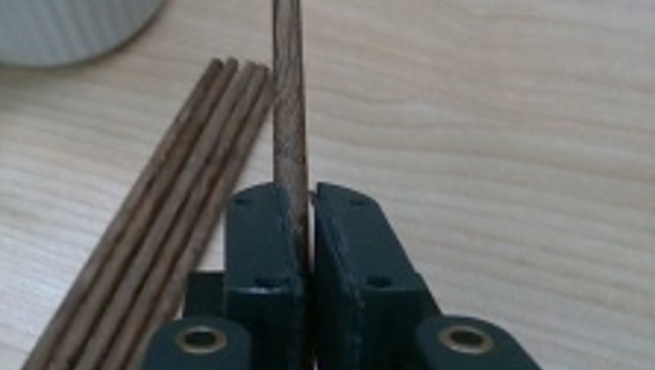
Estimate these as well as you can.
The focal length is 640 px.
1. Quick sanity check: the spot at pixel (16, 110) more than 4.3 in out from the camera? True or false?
True.
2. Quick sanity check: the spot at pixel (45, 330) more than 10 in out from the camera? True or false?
False.
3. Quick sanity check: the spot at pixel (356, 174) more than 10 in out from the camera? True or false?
False.
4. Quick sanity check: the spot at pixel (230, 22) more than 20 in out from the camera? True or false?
False.
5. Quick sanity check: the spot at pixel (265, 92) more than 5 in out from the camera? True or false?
True.
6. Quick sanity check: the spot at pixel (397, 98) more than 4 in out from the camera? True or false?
True.
